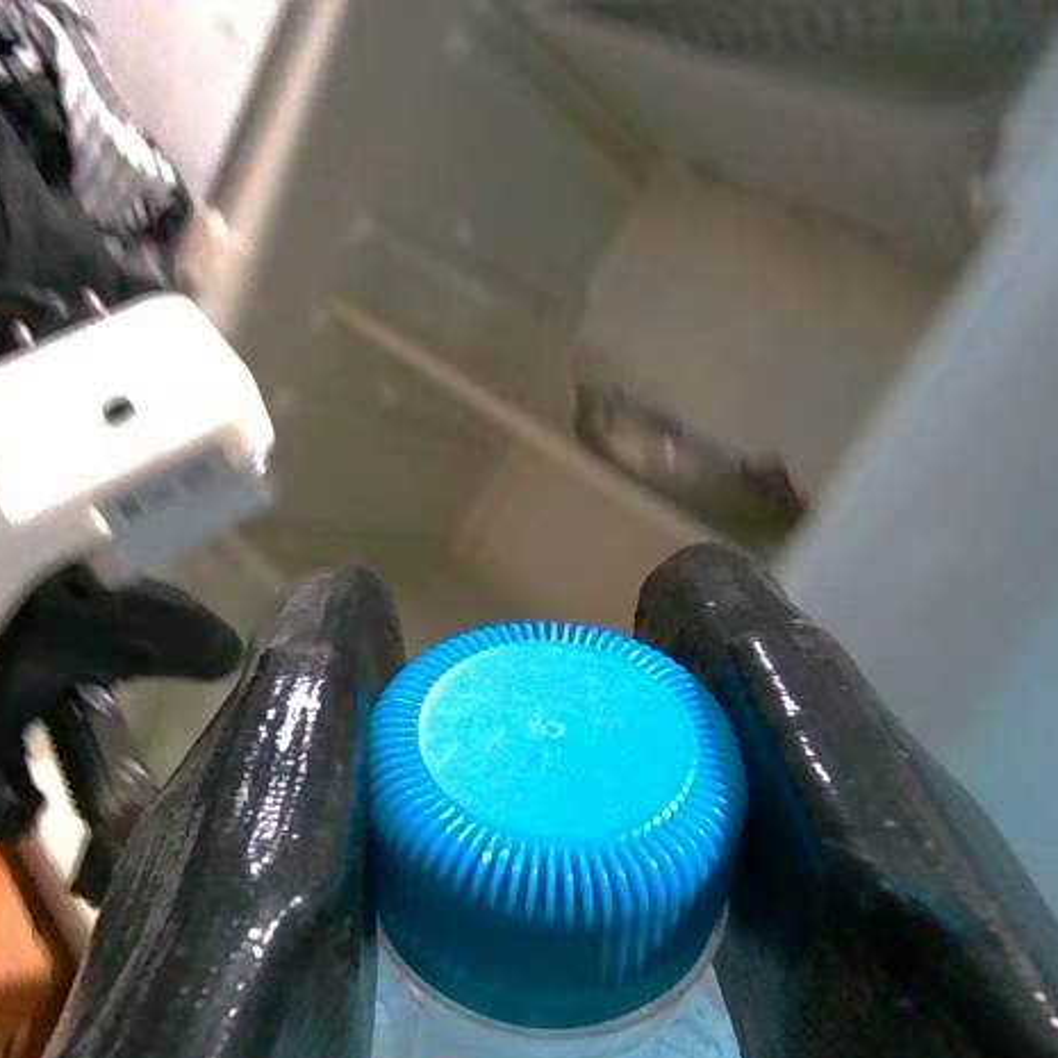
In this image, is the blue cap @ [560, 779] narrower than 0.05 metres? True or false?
True.
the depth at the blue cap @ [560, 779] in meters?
0.068 metres.
